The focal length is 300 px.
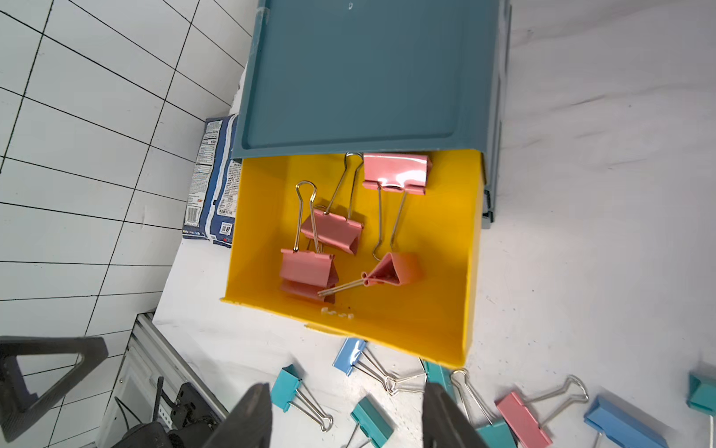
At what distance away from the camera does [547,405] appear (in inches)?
11.99

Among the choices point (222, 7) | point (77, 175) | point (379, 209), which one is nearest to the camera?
point (379, 209)

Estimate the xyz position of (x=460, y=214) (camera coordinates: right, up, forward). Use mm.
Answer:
(74, 6, 219)

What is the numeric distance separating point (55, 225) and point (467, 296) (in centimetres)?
61.6

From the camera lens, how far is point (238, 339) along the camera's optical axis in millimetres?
492

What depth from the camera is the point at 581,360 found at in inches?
11.74

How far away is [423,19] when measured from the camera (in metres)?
0.181

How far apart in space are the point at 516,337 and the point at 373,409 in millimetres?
190

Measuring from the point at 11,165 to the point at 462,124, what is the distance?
1.911ft

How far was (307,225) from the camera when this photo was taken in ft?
0.837

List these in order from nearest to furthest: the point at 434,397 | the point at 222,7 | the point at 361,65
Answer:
the point at 434,397 → the point at 361,65 → the point at 222,7

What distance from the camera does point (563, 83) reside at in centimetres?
34.5

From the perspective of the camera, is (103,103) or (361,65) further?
(103,103)

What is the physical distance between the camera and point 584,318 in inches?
11.92

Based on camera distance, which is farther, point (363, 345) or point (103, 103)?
point (103, 103)

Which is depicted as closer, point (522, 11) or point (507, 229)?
point (507, 229)

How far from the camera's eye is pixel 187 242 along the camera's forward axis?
0.590 metres

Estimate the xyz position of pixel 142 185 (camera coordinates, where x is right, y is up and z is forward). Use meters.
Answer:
(-0.406, 0.068, 0.543)

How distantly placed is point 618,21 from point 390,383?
1.499 feet

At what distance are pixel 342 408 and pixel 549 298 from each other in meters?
0.283

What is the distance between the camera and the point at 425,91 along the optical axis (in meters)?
0.173

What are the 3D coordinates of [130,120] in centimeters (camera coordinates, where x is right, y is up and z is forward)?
(-38.9, 16.4, 49.3)

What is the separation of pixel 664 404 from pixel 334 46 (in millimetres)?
394
